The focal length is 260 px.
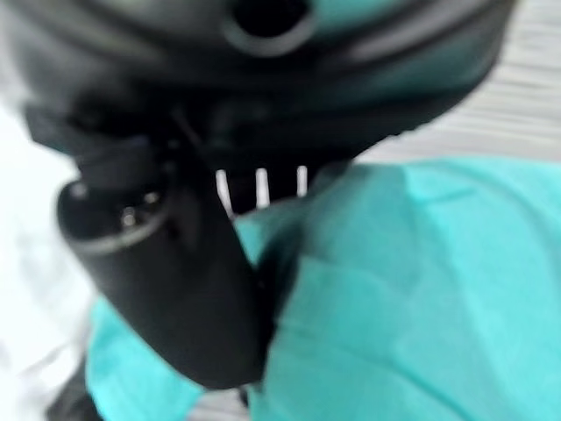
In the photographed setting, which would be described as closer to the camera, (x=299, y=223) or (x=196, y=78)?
(x=196, y=78)

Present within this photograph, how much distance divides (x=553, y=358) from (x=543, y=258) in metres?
0.03

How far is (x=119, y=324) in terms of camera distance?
9.6cm

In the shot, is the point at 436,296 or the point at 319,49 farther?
the point at 436,296

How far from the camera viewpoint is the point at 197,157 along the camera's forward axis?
0.06 m

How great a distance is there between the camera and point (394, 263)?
3.02 inches

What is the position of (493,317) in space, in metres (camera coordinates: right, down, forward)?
(0.058, 0.026, 0.071)

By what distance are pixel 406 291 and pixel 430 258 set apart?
14 mm

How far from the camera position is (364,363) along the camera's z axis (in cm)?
6.6

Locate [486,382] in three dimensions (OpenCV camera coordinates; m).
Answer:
(0.050, 0.040, 0.064)

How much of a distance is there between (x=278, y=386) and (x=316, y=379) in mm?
11

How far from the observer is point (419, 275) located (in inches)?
2.98

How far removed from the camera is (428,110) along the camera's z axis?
6.2cm

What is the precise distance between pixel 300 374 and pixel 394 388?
2.3 centimetres

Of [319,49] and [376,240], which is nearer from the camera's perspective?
[319,49]

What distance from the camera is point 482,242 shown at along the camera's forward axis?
0.262ft

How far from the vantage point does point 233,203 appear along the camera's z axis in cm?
12.1

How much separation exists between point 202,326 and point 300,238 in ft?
0.12

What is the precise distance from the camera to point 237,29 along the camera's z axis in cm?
4.3

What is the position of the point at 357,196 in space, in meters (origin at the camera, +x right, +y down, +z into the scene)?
(0.024, -0.007, 0.082)
